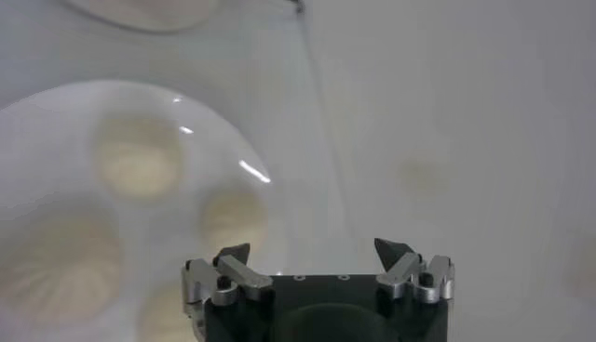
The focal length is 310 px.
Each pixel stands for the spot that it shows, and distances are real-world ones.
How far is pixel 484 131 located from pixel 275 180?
0.302m

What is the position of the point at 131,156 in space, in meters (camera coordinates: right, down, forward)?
(-0.169, -0.020, 0.307)

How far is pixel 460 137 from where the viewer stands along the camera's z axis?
0.444 meters

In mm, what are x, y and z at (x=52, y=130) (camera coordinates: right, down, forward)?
(-207, -39, 253)

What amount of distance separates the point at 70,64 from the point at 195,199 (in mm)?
177

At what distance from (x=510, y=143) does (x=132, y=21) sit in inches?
19.37

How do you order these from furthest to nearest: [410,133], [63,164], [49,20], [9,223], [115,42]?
[410,133] > [115,42] > [49,20] > [63,164] > [9,223]

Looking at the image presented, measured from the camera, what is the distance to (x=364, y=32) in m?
0.532

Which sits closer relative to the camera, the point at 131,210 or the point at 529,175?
the point at 131,210

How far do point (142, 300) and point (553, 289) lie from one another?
1.576ft

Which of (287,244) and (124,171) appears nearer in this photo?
(124,171)

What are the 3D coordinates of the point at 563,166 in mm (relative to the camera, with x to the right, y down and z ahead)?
(323, -12, 372)

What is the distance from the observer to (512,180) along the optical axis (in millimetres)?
406

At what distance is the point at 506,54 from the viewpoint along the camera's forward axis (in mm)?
408

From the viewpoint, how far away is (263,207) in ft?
1.308

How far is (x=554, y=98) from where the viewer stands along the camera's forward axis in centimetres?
37.6

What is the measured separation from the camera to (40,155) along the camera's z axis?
0.248 meters

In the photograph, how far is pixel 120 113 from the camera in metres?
0.293

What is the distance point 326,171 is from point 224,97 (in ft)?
0.712

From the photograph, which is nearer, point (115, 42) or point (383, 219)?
point (115, 42)

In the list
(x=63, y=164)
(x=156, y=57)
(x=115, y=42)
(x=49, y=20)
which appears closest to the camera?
(x=63, y=164)

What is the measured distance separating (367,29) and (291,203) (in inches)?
12.97

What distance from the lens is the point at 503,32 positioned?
0.411m
